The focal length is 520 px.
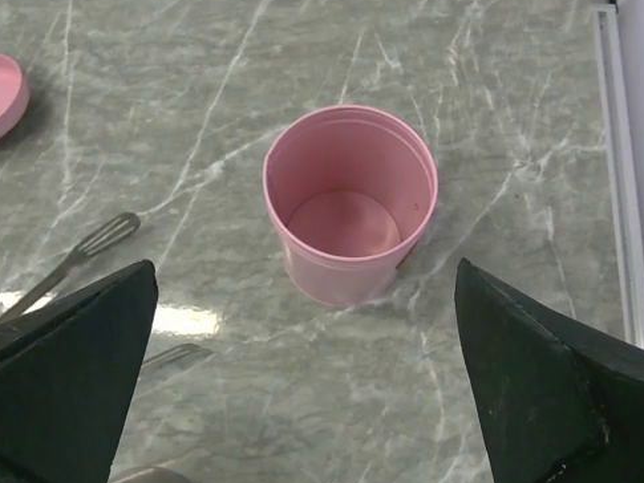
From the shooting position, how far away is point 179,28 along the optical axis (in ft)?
1.748

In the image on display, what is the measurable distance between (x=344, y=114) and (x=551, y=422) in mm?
280

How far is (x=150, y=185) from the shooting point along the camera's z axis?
484 millimetres

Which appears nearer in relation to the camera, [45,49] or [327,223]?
[327,223]

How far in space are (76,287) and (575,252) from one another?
1.450 ft

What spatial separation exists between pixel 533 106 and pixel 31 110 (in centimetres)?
49.6

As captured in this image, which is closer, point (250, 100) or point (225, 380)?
point (225, 380)

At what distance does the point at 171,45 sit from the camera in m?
0.527

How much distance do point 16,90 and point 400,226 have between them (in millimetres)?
373

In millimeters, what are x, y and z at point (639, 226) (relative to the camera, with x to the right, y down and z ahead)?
(290, -14, 474)

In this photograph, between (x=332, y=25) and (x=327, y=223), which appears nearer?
(x=327, y=223)

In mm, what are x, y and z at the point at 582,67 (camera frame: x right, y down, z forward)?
(263, -177, 516)

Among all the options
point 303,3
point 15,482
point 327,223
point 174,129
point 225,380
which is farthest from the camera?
point 303,3

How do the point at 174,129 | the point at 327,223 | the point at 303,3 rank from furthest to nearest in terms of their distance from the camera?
the point at 303,3 → the point at 174,129 → the point at 327,223

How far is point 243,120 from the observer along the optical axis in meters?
0.502

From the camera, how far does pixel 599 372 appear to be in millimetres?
75

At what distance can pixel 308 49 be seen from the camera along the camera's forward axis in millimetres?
524

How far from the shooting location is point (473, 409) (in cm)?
42.9

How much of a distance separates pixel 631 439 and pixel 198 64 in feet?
1.722

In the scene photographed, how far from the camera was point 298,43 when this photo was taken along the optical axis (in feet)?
1.725

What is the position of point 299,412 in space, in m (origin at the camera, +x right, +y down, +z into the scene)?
(-0.018, 0.137, 0.429)

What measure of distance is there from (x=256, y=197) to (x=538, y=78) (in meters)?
0.304

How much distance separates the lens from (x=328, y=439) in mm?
423
